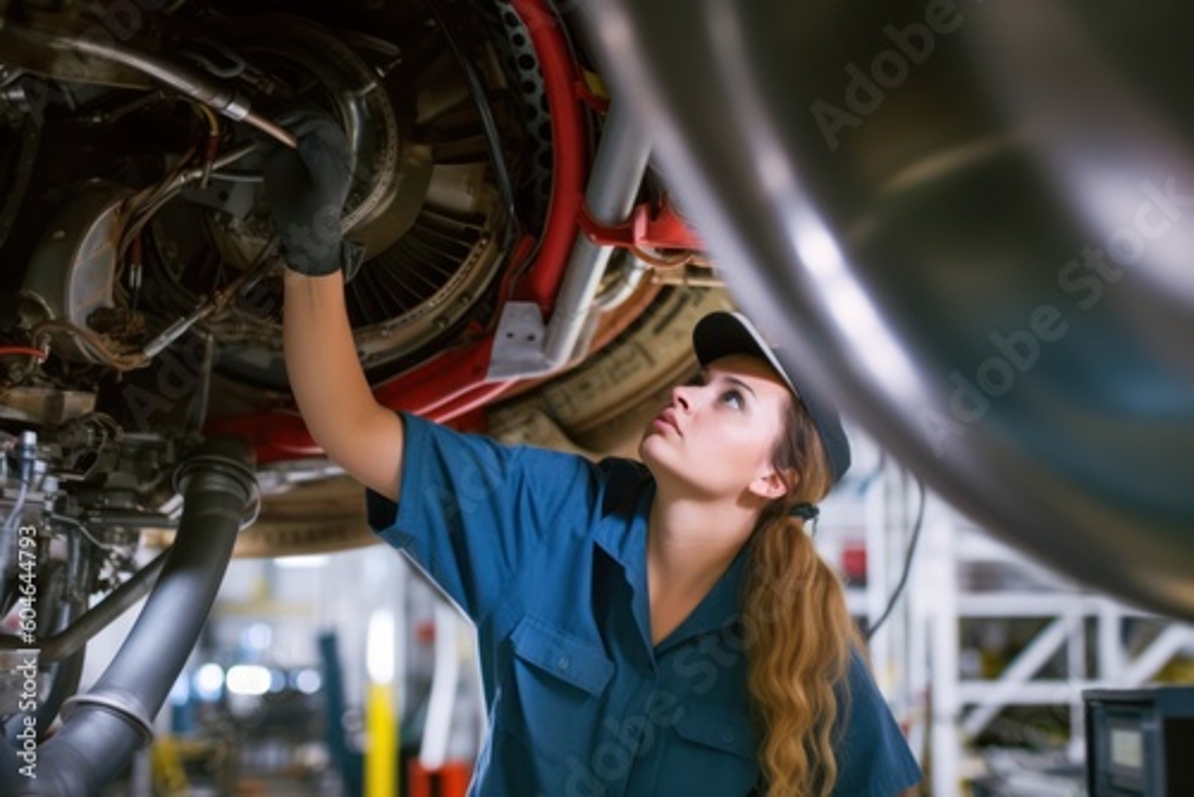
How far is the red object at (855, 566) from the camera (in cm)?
742.2
